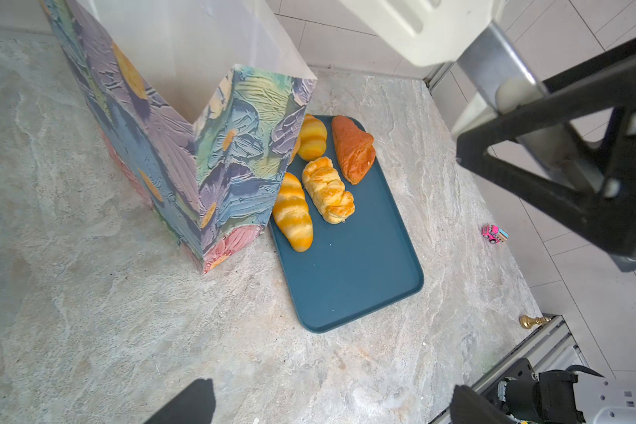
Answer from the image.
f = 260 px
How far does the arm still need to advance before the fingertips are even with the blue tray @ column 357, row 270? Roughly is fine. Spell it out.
thirty-three centimetres
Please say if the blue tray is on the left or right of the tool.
right
